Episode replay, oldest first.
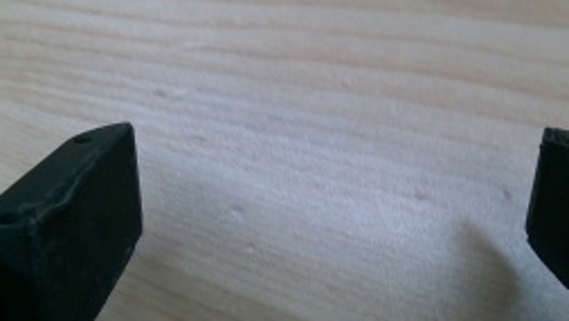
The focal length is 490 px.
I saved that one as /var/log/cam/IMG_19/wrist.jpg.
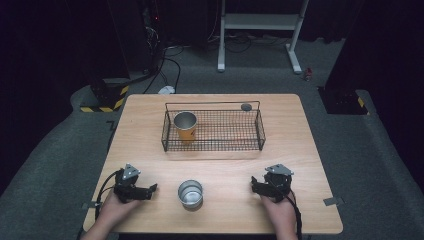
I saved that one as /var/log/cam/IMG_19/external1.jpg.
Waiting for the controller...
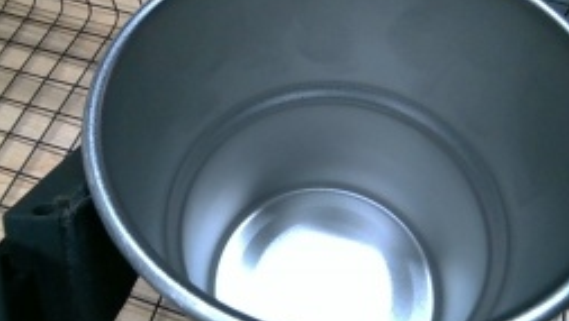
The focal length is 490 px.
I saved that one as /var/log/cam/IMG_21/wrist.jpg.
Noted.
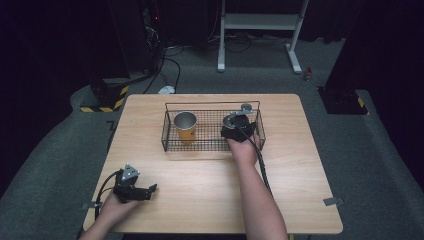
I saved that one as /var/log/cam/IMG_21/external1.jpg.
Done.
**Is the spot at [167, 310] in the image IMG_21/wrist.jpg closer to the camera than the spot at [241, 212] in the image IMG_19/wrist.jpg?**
no

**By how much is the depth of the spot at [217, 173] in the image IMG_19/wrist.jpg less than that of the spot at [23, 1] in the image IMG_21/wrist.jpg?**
9.6 cm

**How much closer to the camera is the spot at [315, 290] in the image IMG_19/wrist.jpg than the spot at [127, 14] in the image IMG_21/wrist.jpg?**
10.3 cm

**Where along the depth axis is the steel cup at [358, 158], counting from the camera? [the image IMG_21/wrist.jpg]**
12.4 cm

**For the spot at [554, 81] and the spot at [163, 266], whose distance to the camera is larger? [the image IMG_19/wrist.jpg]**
the spot at [554, 81]

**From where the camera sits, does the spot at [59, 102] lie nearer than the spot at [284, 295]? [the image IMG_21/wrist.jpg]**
no

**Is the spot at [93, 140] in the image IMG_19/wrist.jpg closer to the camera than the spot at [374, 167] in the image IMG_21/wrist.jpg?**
yes

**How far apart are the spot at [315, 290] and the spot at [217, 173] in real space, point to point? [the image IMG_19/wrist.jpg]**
3.5 cm

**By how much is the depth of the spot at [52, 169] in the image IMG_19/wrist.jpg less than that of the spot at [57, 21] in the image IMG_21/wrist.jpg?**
13.2 cm

